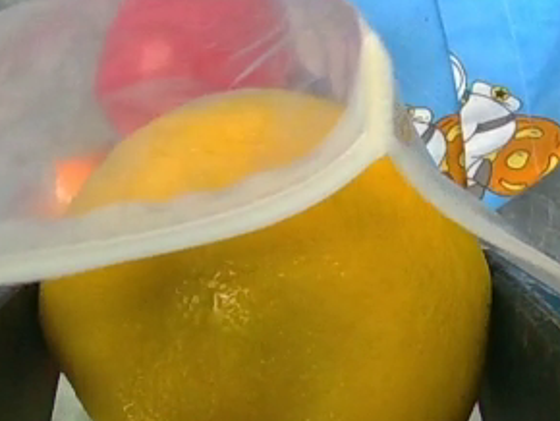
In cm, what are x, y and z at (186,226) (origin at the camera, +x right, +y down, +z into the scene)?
(-1.3, 0.2, 10.7)

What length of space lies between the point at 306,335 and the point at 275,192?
0.068ft

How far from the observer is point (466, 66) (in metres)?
0.300

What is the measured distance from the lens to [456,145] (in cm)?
29.9

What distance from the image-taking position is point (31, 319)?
0.122 meters

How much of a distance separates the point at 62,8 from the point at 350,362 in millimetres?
288

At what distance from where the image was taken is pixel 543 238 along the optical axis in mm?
291

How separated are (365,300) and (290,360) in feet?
0.045

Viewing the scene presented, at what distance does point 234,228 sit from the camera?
0.108 m

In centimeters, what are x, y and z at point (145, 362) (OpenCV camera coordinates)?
(-1.9, 2.1, 10.8)

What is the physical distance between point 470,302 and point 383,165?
0.025m

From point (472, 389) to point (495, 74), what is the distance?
20.2 cm

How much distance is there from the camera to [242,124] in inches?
4.65

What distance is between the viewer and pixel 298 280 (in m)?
0.109

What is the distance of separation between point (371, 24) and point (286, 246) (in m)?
0.225

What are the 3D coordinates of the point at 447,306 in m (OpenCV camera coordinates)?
(0.025, 0.014, 0.114)

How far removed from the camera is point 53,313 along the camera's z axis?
0.118 m

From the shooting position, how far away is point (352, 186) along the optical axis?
0.375 ft
